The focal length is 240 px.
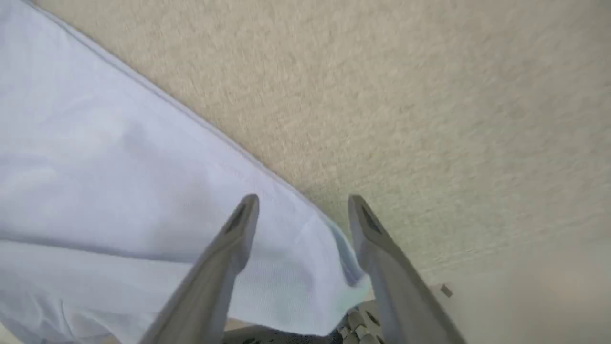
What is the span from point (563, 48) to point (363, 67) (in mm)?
109

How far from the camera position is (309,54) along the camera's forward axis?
0.500 feet

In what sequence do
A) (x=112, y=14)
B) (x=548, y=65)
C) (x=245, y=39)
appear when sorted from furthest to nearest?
(x=112, y=14) → (x=245, y=39) → (x=548, y=65)

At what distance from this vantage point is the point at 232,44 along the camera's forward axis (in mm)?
166

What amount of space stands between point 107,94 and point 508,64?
286 mm

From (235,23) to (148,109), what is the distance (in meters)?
0.094

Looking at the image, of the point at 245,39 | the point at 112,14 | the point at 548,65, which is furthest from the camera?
the point at 112,14

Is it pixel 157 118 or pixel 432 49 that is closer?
pixel 432 49

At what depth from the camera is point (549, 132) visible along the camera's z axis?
0.388ft

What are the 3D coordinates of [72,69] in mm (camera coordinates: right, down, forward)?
(-211, -93, 205)

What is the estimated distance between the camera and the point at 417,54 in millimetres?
138

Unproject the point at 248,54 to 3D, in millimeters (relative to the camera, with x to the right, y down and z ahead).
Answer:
(-38, -80, 162)

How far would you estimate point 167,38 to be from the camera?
183 mm

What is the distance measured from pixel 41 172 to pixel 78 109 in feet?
0.215

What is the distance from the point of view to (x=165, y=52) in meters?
0.181

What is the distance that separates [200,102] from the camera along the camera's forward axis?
0.569ft

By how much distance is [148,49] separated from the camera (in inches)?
7.32

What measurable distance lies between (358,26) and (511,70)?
9.0 centimetres

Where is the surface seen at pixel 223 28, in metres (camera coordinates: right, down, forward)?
(-0.059, -0.104, 0.170)

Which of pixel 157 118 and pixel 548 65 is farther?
pixel 157 118

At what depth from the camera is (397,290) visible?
0.065 m

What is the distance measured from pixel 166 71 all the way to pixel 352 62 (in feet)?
0.469

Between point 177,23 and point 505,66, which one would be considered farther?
point 177,23
